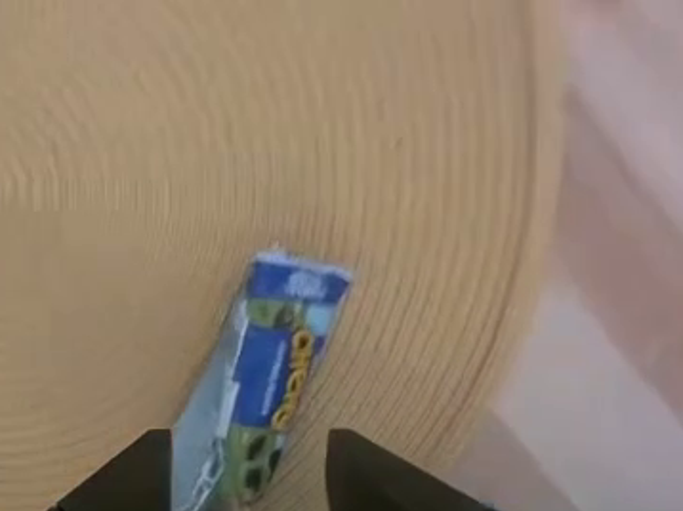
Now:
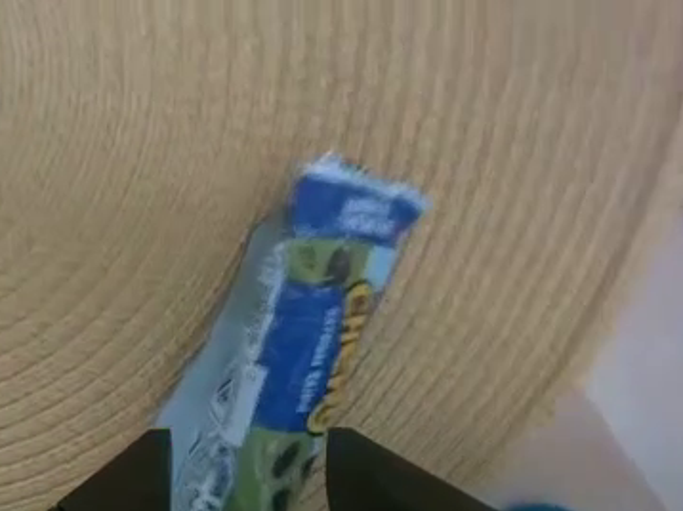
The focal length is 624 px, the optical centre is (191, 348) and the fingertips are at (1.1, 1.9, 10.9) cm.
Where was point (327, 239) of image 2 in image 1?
[277, 299]
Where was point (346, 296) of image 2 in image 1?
[293, 336]
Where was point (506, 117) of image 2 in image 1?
[406, 217]
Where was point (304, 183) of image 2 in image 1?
[257, 264]
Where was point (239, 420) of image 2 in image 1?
[223, 420]
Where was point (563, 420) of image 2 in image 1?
[478, 433]
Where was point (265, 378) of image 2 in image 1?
[238, 390]
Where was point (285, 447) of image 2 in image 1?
[254, 438]
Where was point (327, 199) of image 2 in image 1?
[276, 273]
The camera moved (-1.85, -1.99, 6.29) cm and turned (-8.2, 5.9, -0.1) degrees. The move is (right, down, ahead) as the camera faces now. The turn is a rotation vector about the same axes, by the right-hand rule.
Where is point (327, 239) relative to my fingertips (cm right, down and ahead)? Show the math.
Same point in image 1: (277, 299)
Lens distortion: small
Without the rotation = (277, 299) rotated by (8.2, -5.9, 0.1) degrees = (213, 208)
Parallax in x = 213 − 327 = -114 px
Pixels from centre = 213 − 191 = 22 px
Depth = (focal length × move right − pixels from centre × move ahead) ÷ parallax = (624 × (-1.85) − 22 × 6.29) ÷ (-114) = (-1154.4 − 138.38) ÷ (-114) = -1292.78 ÷ (-114) = 11.3 cm
Right of the camera = (x − centre x) × depth ÷ focal length = (327 − 191) × 11.3 ÷ 624 = 2.5 cm
Down from the camera = (y − centre y) × depth ÷ focal length = (239 − 348) × 11.3 ÷ 624 = -2.0 cm
Offset = (right, down, depth) − fingertips = (2.5, -2.0, 11.3) − (1.1, 1.9, 10.9) = (1.4, -3.9, 0.4) cm
Between the fingers? no
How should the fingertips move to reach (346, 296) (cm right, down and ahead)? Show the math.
Same point in image 1: (293, 336)
Lens distortion: small
Without the rotation = (293, 336) rotated by (8.2, -5.9, 0.1) degrees = (229, 247)
Parallax in x = 229 − 346 = -117 px
Pixels from centre = 229 − 191 = 38 px
Depth = (focal length × move right − pixels from centre × move ahead) ÷ parallax = (624 × (-1.85) − 38 × 6.29) ÷ (-117) = (-1154.4 − 239.02) ÷ (-117) = -1393.42 ÷ (-117) = 11.9 cm
Right of the camera = (x − centre x) × depth ÷ focal length = (346 − 191) × 11.9 ÷ 624 = 3.0 cm
Down from the camera = (y − centre y) × depth ÷ focal length = (296 − 348) × 11.9 ÷ 624 = -1.0 cm
Offset = (right, down, depth) − fingertips = (3.0, -1.0, 11.9) − (1.1, 1.9, 10.9) = (1.9, -2.9, 1.0) cm
Between the fingers? no
